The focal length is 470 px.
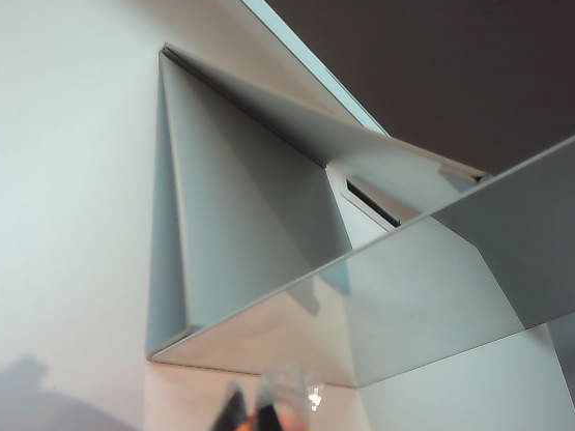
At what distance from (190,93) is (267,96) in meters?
0.08

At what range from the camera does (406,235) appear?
165mm

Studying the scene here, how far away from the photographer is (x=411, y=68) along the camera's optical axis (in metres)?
0.52

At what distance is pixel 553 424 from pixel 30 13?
0.93 meters

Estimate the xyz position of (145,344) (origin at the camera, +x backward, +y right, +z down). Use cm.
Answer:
(-22.9, -6.9, 6.3)

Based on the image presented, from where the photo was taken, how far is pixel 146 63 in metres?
0.31

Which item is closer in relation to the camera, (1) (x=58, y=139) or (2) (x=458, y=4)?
(1) (x=58, y=139)

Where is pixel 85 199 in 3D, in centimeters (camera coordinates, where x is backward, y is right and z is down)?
(-23.5, -10.0, -0.8)

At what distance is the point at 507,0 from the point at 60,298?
46.4 centimetres

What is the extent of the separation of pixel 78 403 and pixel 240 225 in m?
0.13

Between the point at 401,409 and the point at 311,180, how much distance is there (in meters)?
0.21

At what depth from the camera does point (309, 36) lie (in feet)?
1.59

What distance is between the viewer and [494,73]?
1.729ft

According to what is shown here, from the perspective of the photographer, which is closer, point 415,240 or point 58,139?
point 415,240

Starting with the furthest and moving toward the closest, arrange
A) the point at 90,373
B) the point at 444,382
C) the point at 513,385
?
the point at 513,385
the point at 444,382
the point at 90,373

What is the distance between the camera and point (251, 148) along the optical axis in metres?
0.35

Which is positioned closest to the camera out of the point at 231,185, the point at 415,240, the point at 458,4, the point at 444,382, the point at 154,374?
the point at 415,240

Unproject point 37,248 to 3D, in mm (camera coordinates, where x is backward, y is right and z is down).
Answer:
(-206, -108, 14)

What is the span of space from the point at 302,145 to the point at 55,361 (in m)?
0.25

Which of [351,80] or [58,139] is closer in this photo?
[58,139]

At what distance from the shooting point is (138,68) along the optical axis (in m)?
0.30

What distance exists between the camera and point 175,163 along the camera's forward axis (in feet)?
0.89

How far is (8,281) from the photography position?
191 mm
